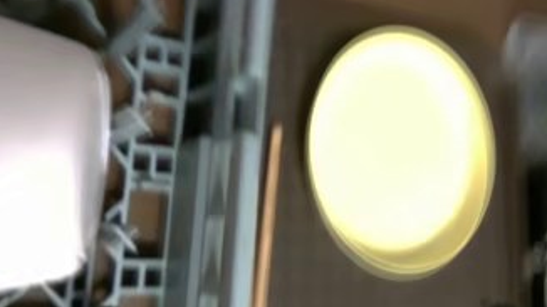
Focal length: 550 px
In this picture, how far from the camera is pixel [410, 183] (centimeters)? 43.9cm.
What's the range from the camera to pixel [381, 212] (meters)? 0.421m.
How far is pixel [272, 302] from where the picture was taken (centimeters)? 37.7cm.
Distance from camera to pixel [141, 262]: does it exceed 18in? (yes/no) No.
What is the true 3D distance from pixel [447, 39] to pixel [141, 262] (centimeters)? 32.1cm.
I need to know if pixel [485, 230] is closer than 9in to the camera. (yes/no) No.
